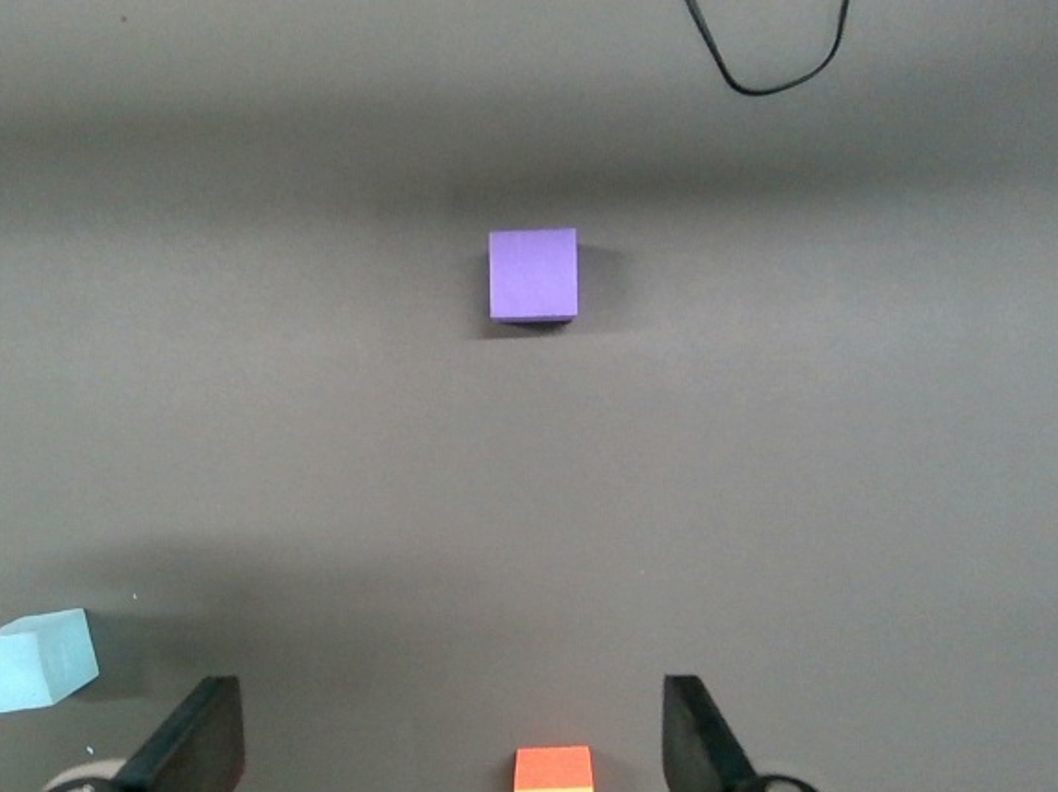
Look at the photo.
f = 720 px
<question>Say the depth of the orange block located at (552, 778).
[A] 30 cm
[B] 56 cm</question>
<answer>B</answer>
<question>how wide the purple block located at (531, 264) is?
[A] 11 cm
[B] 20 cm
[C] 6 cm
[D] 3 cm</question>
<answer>C</answer>
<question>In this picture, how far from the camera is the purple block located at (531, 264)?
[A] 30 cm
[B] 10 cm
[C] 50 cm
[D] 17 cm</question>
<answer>C</answer>
